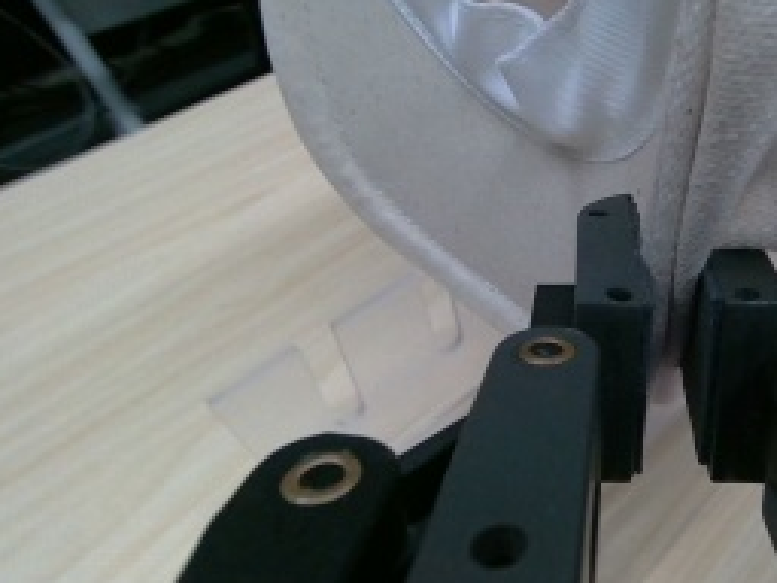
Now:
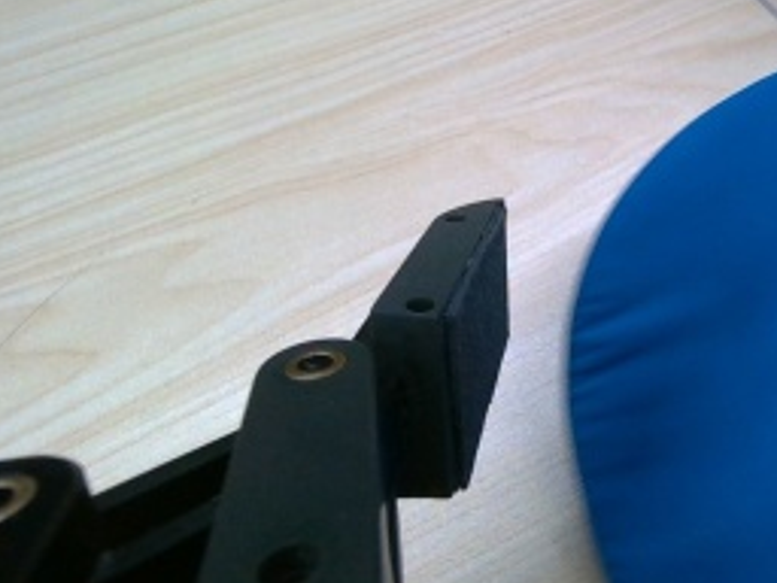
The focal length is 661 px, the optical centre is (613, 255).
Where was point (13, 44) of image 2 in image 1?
out of view
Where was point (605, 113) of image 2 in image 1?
out of view
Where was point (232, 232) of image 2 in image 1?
out of view
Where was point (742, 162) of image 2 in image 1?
out of view
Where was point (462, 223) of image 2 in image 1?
on the gripper
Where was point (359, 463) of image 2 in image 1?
on the gripper
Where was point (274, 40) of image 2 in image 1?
out of view
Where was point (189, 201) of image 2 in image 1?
out of view
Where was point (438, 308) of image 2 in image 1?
on the gripper
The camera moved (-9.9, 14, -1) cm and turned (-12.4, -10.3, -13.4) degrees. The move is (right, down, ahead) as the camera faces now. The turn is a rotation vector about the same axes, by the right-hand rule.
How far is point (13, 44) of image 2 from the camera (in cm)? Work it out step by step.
In image 1: out of view, so can't triangulate
Depth by eye ≈ 23.3 cm
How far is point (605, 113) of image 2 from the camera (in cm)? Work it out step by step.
In image 1: out of view, so can't triangulate
Depth by eye ≈ 20.3 cm
